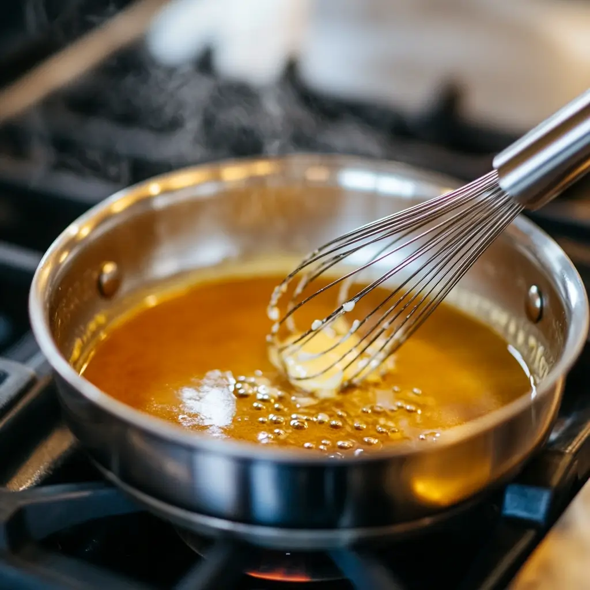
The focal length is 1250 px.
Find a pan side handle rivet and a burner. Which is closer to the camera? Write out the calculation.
Pan side handle rivet: at (534, 303), depth ≈ 49.5 cm
Burner: at (276, 563), depth ≈ 41.9 cm
Comparison: 41.9 < 49.5
Closer to the camera: burner
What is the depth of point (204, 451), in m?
0.374
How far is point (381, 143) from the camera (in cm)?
61.0
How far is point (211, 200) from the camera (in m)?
0.542
